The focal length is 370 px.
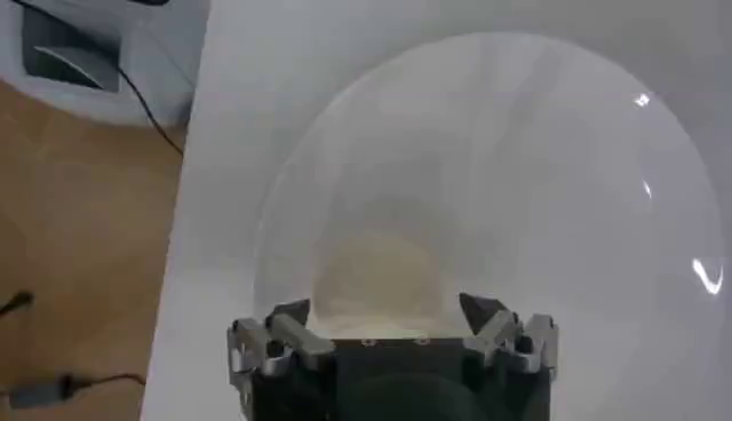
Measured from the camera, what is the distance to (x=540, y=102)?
0.771 ft

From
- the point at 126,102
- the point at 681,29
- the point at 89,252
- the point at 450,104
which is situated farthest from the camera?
the point at 89,252

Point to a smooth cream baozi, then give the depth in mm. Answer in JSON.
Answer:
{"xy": [378, 273], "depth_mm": 244}

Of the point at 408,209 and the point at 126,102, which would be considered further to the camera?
the point at 126,102

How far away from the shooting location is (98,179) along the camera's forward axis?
0.95 meters

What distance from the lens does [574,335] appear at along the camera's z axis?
261 mm

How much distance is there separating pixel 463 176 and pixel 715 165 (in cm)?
19.0

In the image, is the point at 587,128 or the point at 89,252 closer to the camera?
the point at 587,128

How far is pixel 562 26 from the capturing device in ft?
0.81

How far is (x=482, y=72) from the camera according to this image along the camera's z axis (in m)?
0.23

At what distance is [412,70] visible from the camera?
218mm

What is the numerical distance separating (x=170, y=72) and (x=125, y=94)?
10.1 cm

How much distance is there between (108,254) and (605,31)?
1.12 meters

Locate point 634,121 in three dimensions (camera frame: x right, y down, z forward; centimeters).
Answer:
(17.1, -6.0, 23.7)

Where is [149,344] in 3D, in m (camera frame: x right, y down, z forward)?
(-0.587, 0.345, 0.987)

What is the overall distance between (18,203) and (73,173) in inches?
6.11

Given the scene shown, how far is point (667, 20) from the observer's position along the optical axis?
0.835 ft

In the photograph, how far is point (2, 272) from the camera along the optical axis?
0.94 m
